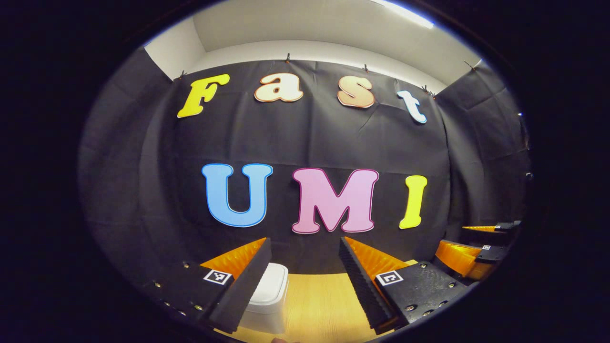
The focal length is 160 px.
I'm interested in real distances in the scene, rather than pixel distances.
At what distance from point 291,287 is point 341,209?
1.600 feet

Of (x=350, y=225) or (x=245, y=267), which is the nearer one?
(x=245, y=267)

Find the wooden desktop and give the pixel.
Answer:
(319, 305)

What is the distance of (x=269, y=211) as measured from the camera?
1.988 ft

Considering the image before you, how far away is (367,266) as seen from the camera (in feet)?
0.271

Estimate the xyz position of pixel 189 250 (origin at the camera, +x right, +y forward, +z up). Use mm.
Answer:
(-701, 606, -512)

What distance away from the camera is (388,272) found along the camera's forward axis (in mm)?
62

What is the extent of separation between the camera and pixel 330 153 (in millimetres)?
608

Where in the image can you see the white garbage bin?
(269, 297)

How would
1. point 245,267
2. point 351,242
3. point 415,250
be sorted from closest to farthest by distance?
point 245,267
point 351,242
point 415,250

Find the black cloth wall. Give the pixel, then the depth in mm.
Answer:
(305, 142), 613 mm

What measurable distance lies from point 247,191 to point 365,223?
0.530m

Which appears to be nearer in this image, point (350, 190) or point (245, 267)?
point (245, 267)

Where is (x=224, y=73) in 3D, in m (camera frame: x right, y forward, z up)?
(-0.494, 0.624, 0.711)

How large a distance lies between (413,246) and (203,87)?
5.249 feet

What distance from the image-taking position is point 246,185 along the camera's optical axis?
60.3cm

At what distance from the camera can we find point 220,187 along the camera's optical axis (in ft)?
1.941

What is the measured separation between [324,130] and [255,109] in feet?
1.116

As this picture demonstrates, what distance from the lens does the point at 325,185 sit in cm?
60.1

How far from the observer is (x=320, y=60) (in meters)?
0.664
